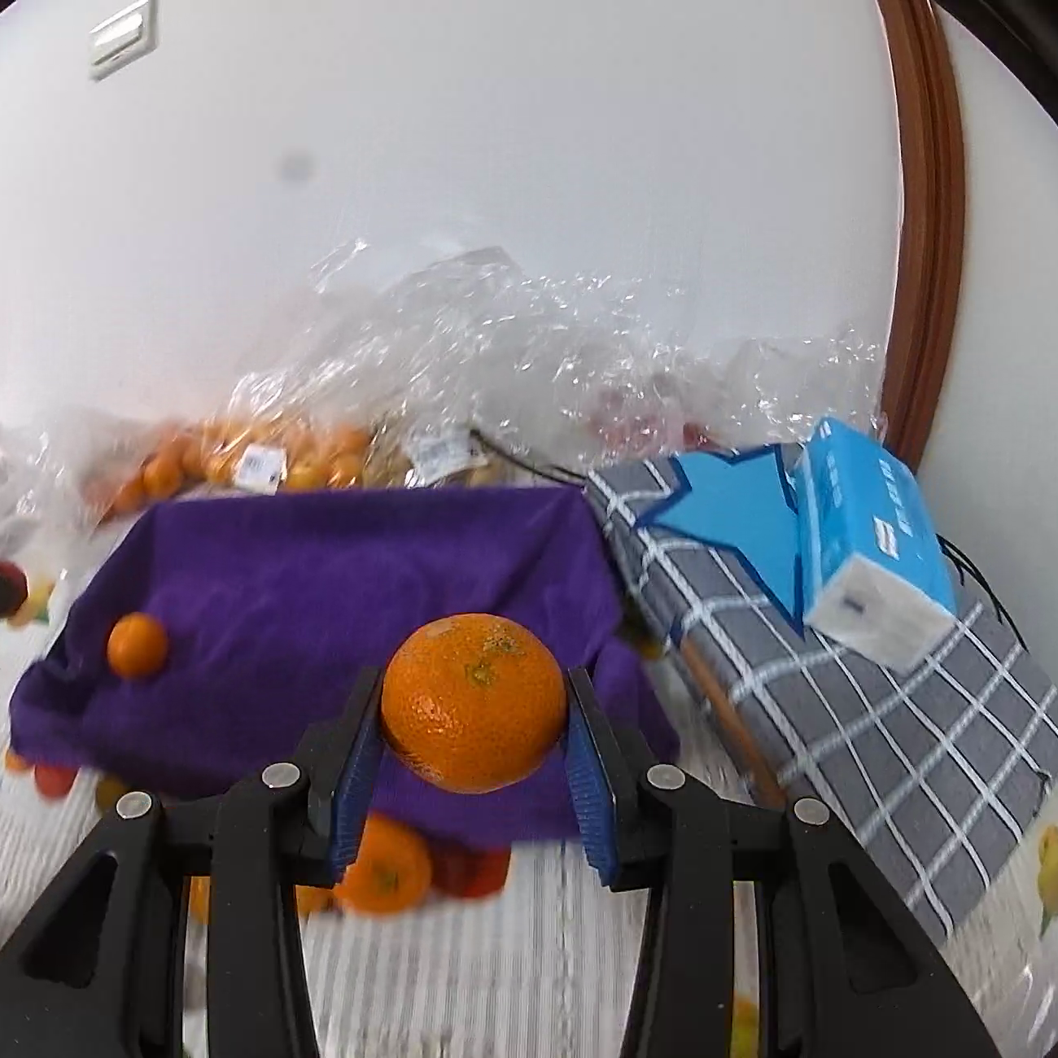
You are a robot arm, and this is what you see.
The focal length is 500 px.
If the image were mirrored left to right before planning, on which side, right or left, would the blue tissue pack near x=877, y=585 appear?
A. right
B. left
B.
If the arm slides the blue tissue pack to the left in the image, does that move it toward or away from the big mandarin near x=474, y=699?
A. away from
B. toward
B.
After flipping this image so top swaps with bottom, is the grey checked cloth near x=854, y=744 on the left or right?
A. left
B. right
B.
